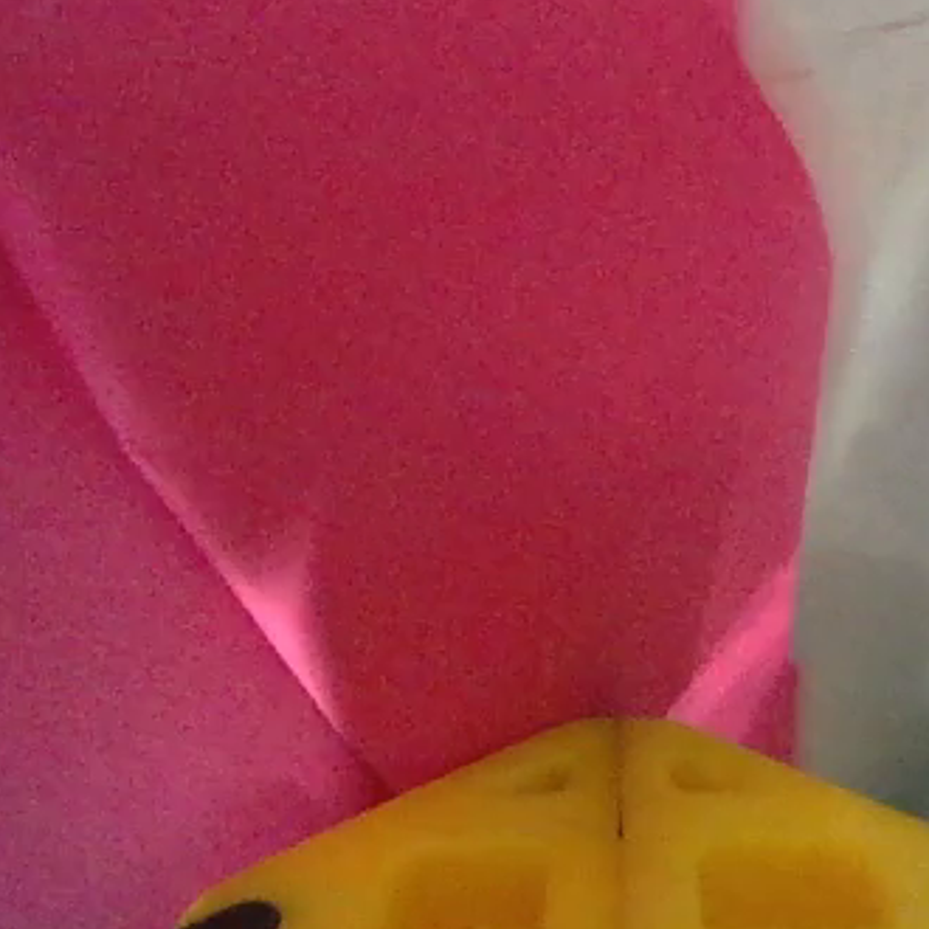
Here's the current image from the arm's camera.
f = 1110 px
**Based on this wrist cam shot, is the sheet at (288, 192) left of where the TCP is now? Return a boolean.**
true

